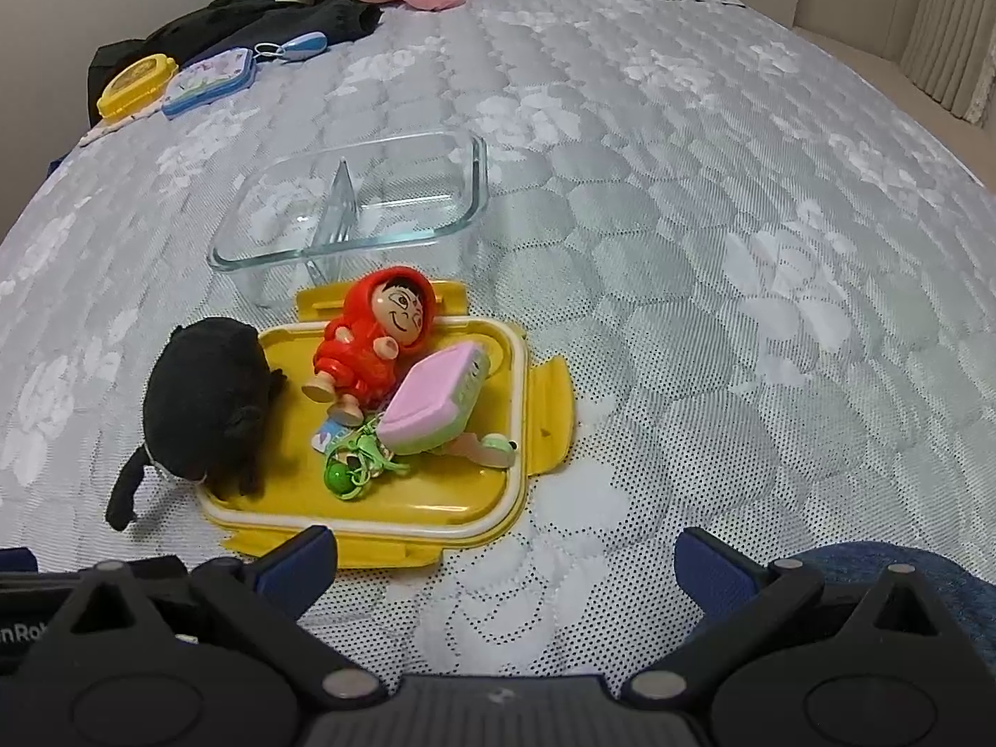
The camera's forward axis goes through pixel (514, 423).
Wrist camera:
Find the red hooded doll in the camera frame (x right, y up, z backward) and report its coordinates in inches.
[-2.3, 2.1, -10.2]
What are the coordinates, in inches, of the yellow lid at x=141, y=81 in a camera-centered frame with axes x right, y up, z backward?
[-23.5, 21.6, -22.9]
